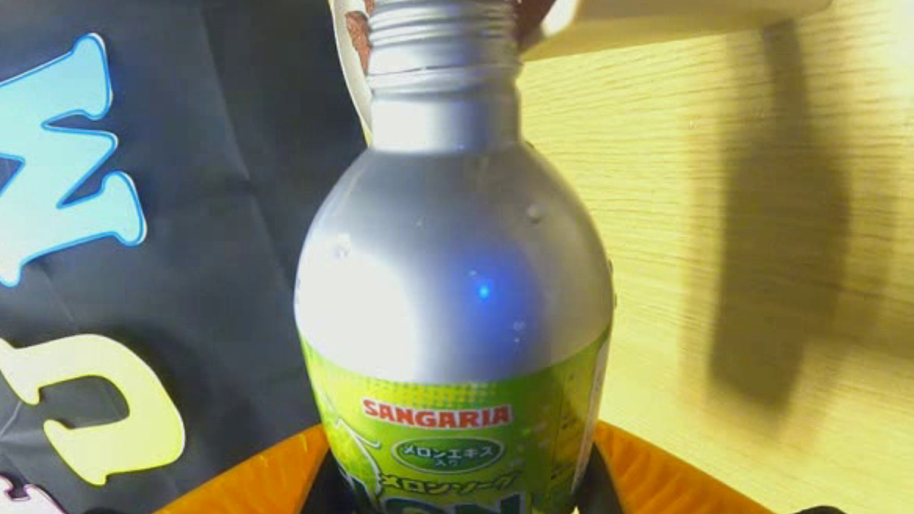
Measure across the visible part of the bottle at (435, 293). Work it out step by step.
Actual span: about 5.9 cm
Opposite edges: (300, 269), (611, 326)
Span in pixels = sqrt((611 - 300)^2 + (326 - 269)^2) = 316 px
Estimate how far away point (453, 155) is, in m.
0.086
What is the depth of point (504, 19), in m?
0.084
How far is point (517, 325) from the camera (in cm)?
8.0
